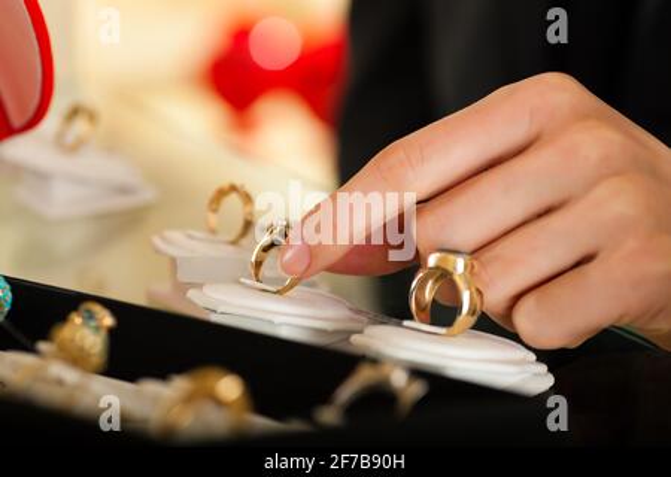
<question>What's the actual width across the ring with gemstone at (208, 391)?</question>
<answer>About 21 mm</answer>
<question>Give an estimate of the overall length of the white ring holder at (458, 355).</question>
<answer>About 57 mm</answer>
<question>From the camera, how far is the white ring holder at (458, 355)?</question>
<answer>About 436 mm</answer>
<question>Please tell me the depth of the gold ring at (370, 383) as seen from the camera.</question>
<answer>About 383 mm</answer>
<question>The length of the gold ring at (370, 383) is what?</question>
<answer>About 27 mm</answer>
